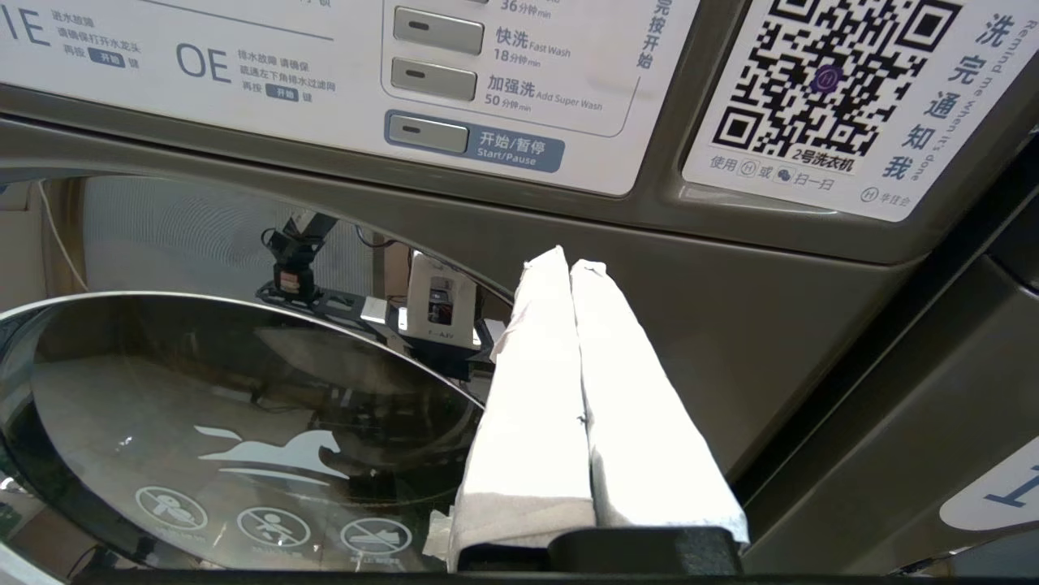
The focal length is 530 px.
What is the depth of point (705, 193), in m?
0.21
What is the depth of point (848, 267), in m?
0.23
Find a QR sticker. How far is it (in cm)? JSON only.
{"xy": [834, 63], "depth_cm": 17.8}
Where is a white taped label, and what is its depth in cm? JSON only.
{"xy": [272, 67], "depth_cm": 17.4}
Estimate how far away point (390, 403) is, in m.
0.32
